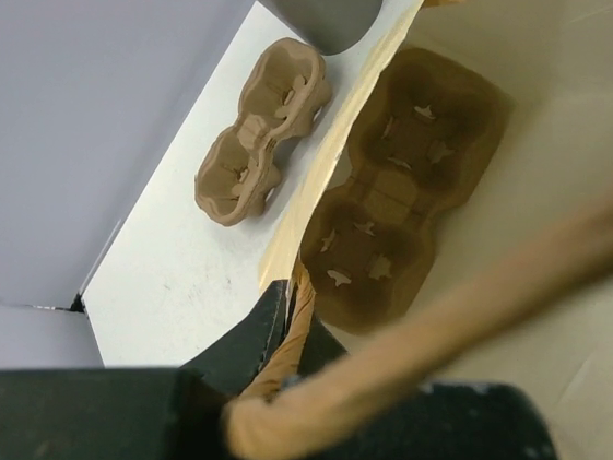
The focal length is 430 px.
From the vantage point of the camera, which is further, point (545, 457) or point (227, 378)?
point (227, 378)

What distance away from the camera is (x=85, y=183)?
69.0cm

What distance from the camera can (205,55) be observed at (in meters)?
0.668

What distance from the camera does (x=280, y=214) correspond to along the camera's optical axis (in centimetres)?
49.5

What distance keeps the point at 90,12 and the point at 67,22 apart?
0.031 metres

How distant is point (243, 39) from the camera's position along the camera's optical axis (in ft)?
2.044

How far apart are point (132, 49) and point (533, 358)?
0.618 m

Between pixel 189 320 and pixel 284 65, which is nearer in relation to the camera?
pixel 284 65

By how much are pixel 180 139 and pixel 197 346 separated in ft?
1.065

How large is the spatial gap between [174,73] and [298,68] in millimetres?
270

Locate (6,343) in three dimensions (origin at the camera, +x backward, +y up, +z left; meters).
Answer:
(-0.675, -0.182, 0.483)

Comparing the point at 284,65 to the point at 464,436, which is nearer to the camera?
the point at 464,436

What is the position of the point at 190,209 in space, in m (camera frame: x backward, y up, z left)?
(-0.614, 0.029, 0.165)

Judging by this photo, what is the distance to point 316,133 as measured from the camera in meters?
0.484

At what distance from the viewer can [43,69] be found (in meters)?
0.564

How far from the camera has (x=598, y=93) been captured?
0.284m

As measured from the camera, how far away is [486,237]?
31.4 cm

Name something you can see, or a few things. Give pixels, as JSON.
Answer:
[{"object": "brown cup tray", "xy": [400, 195]}]
